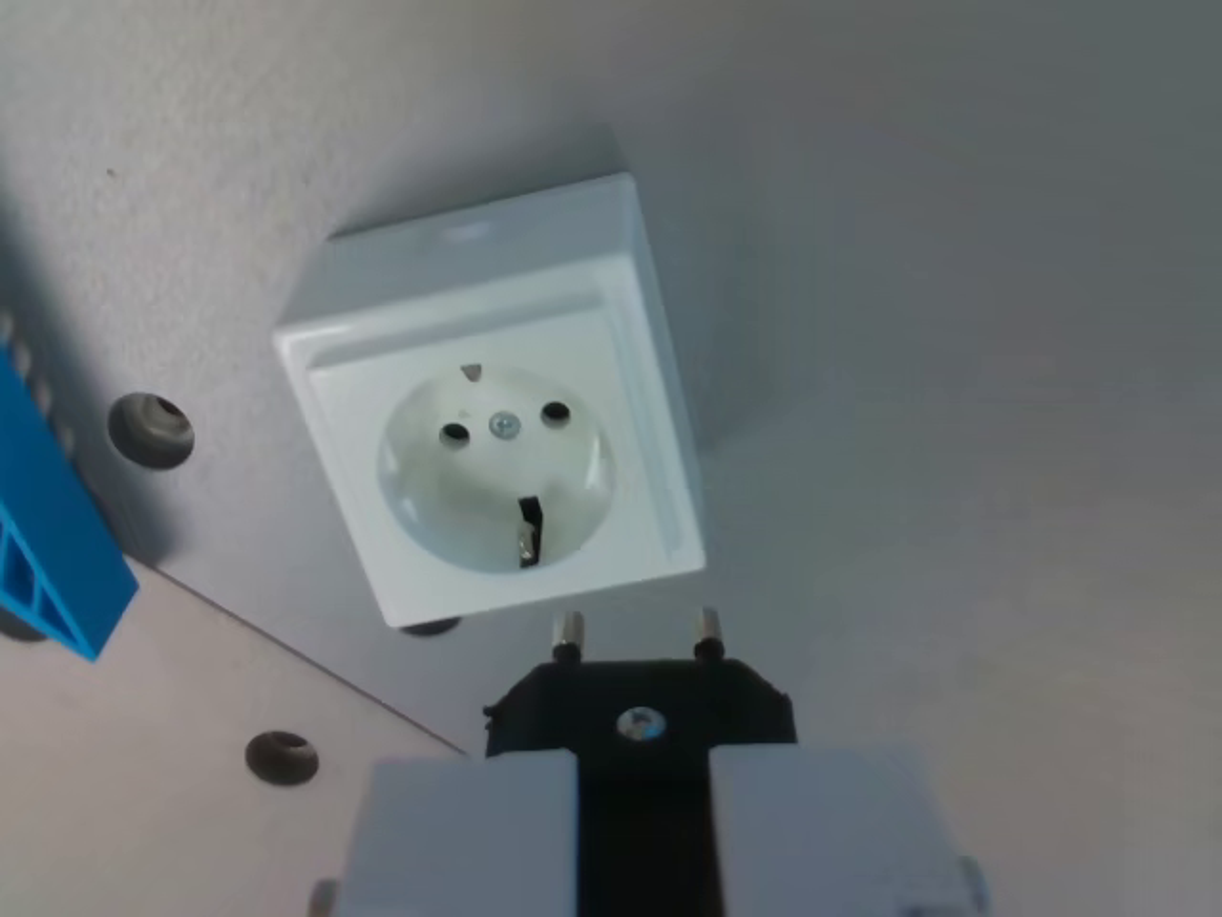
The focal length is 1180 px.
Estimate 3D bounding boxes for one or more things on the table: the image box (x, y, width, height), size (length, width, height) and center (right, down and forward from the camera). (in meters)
white power socket: [275, 176, 430, 451]; [0.061, 0.060, 0.051]; [-0.018, -0.013, 0.218] m

